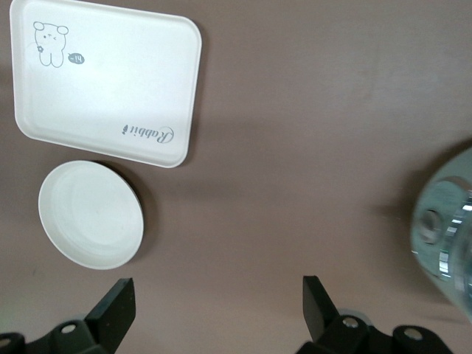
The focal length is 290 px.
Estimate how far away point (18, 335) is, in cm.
9.9
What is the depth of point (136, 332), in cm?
55.9
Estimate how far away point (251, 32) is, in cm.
39.1
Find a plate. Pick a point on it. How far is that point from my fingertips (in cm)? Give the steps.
Where the fingertips would meet: at (219, 282), depth: about 16.4 cm
Plate: at (91, 214), depth: about 50.8 cm
Forward = object depth - fingertip depth = 50.8 - 16.4 = 34.4 cm
Right of the fingertips: about -25.2 cm
Down from the fingertips: about 0.5 cm
Distance = sqrt(forward^2 + right^2 + down^2) = sqrt(34.4^2 + (-25.2)^2 + 0.5^2) = 42.6 cm
